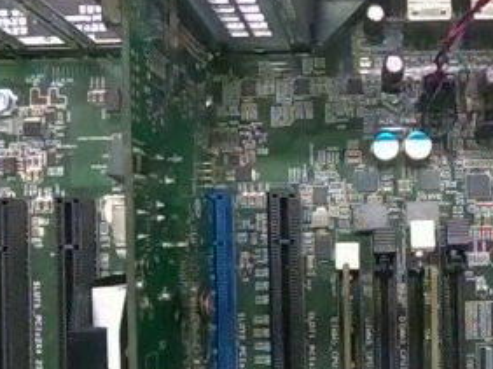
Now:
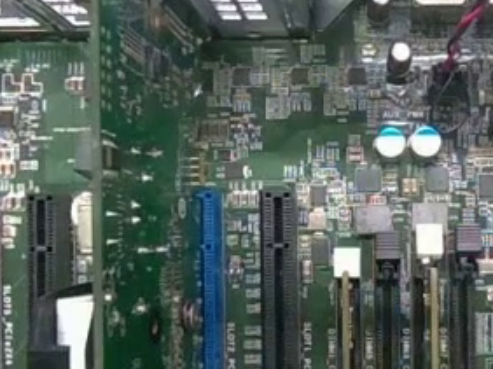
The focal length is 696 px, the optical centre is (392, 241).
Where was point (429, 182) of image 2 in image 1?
[421, 182]
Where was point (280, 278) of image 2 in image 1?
[286, 272]
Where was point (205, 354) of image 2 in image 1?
[218, 341]
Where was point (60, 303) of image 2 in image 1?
[94, 291]
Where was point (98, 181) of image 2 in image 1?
[130, 183]
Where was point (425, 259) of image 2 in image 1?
[419, 252]
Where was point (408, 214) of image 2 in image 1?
[402, 211]
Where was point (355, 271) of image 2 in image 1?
[355, 264]
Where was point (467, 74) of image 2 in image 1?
[455, 83]
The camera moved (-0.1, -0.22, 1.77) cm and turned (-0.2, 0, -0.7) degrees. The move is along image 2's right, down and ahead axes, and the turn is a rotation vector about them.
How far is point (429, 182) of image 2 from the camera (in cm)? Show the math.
In image 1: (421, 182)
Lens distortion: small
With the camera's turn undone = (421, 182) rotated by (0.2, 0, 0.7) degrees = (422, 180)
Parallax in x = 422 - 429 = -7 px, too small to triangulate
Depth: about 19.0 cm
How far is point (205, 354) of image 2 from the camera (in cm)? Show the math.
In image 1: (218, 341)
Lens distortion: small
With the camera's turn undone = (218, 341) rotated by (0.2, 0, 0.7) degrees = (217, 336)
Parallax in y = 336 - 354 = -18 px
Pixels from centre = 336 - 241 = 95 px
Depth = (focal length * move down - pixels from centre * move ahead) / parallax = (696 * (-0.22) - 95 * 1.77) / (-18) = (-153.12 - 168.15) / (-18) = -321.27 / (-18) = 17.8 cm
